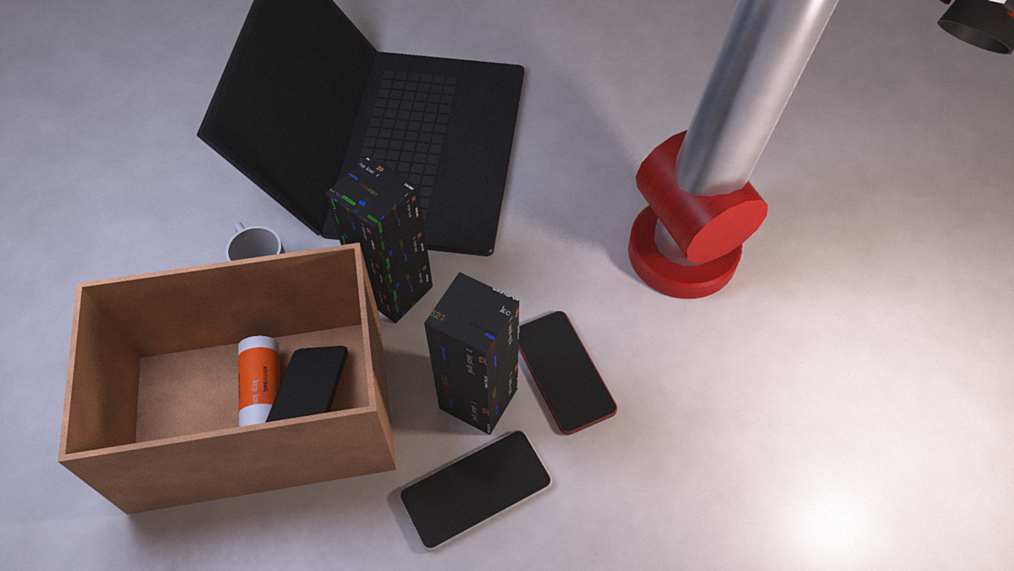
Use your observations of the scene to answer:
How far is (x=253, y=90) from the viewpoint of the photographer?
106.7 centimetres

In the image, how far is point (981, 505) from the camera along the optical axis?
951mm

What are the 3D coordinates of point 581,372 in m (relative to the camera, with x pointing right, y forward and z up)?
(0.089, 1.029, -0.104)

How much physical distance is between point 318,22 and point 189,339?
48.0 centimetres

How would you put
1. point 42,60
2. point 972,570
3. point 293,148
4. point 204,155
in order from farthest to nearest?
1. point 42,60
2. point 204,155
3. point 293,148
4. point 972,570

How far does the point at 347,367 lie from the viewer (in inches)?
40.90

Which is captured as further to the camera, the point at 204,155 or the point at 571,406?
the point at 204,155

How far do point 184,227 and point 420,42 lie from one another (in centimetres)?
46.3

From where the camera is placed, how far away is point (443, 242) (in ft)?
3.684

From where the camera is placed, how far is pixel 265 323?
1029mm

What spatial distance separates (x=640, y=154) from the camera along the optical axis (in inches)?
47.83

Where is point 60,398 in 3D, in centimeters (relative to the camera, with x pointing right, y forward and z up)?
(-53.4, 102.2, -13.5)

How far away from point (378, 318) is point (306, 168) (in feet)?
0.769

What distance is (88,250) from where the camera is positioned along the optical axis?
1133 millimetres

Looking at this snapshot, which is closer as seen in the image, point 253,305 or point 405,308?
point 253,305

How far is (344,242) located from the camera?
986 mm

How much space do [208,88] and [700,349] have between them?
2.673ft
